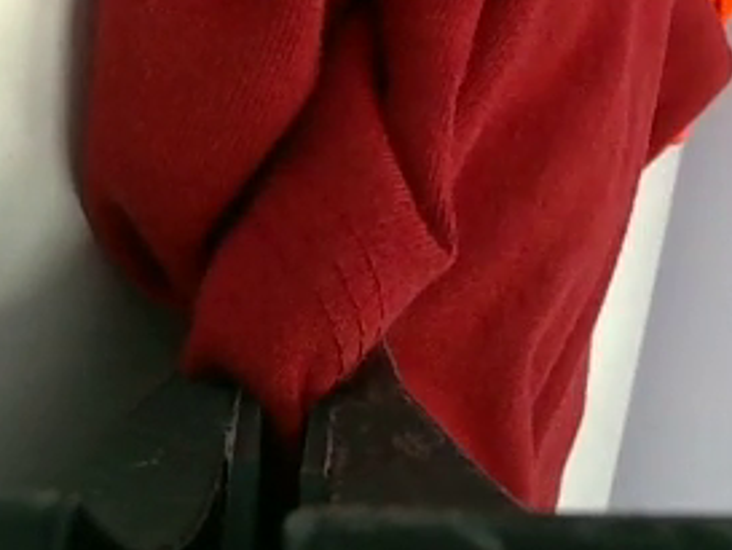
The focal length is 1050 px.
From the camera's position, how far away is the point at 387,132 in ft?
0.405

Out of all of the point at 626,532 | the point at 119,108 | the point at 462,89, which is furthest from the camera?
the point at 462,89

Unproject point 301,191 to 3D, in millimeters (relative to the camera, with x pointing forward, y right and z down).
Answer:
(117, -7, -9)

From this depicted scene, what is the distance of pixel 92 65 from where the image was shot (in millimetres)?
115

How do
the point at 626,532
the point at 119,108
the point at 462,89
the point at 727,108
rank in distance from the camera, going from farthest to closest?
the point at 727,108 > the point at 462,89 > the point at 119,108 > the point at 626,532

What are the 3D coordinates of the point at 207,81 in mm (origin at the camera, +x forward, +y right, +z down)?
(111, -17, -21)

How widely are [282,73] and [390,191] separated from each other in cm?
1.8

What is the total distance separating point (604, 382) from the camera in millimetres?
655

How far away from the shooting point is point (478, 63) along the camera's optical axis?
0.452 ft

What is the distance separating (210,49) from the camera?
4.36 inches

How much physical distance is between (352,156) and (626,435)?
0.728 m

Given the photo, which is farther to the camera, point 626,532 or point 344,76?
point 344,76

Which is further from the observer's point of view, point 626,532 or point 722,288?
point 722,288

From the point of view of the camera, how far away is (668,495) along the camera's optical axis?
2.631 feet

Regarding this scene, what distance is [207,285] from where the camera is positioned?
4.46 inches

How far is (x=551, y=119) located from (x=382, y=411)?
75 mm

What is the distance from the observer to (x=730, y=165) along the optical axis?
2.454 feet

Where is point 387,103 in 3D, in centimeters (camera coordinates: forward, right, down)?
(12.4, 0.3, -2.1)

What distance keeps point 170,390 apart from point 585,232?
0.276ft

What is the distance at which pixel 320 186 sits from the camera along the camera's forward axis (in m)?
0.117

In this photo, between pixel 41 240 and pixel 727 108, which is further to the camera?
pixel 727 108
